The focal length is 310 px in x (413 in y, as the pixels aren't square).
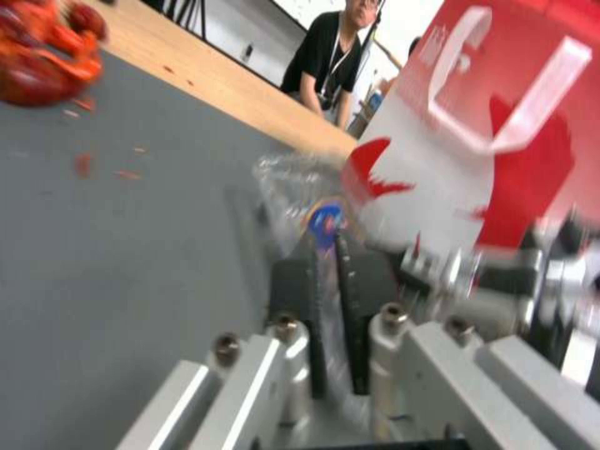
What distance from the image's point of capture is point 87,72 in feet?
0.79

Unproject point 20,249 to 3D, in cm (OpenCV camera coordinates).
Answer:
(-13.8, 0.8, 14.8)

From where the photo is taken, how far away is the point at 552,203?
0.29 m

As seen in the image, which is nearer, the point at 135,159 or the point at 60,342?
the point at 60,342

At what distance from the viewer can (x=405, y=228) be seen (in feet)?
1.33

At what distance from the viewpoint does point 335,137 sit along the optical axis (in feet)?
2.46

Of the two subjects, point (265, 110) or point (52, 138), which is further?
point (265, 110)

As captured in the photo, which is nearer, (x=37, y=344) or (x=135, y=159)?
(x=37, y=344)

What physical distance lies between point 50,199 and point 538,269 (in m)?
0.29

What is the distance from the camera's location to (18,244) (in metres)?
0.15

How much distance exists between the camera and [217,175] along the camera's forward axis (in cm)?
30.4

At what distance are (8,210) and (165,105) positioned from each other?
0.661 ft

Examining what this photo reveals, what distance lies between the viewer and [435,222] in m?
0.37

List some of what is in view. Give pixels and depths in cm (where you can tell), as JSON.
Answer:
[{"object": "container", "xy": [294, 188]}, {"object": "bag", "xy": [438, 157], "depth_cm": 37.5}]

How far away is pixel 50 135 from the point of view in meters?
0.21

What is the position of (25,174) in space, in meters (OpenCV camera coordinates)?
(-0.161, -0.023, 0.176)

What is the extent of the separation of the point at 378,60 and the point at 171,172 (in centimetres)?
314.4
